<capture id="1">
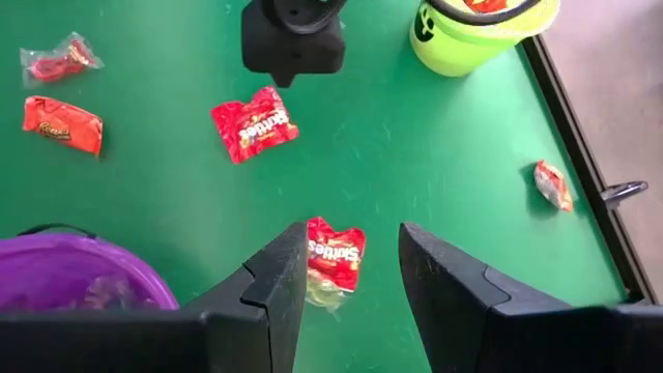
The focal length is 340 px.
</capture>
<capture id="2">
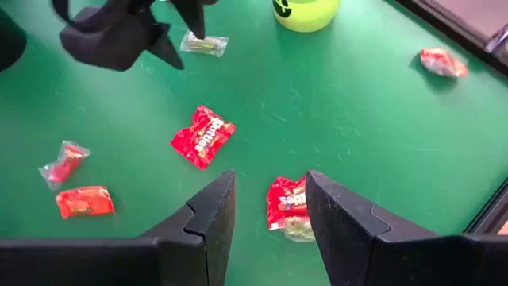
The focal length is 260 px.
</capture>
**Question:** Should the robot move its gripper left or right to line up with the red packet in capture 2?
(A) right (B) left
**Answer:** B

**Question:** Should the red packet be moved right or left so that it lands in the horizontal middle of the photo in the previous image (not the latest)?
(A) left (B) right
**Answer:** B

